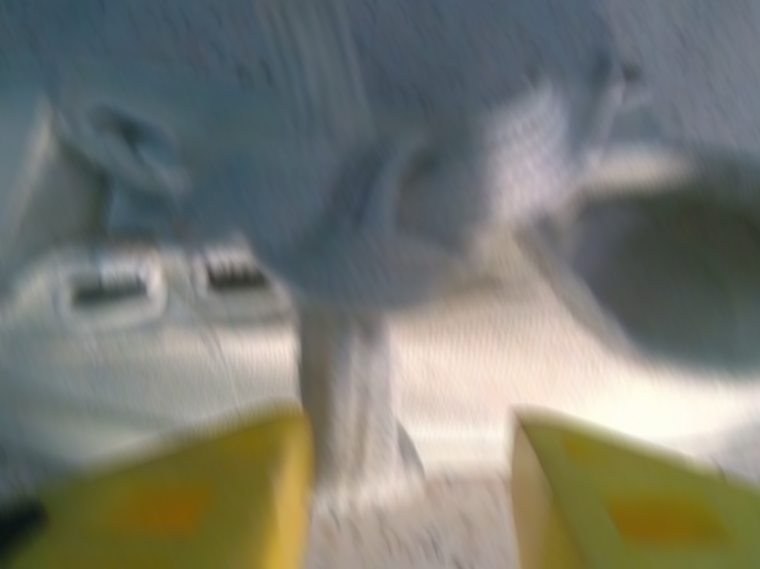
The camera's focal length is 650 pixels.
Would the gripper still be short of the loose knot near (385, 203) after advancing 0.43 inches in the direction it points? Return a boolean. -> True
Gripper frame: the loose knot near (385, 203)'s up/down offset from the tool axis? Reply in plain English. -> Relative to where the jaws point in the wrist view, the loose knot near (385, 203) is 1.1 inches up.
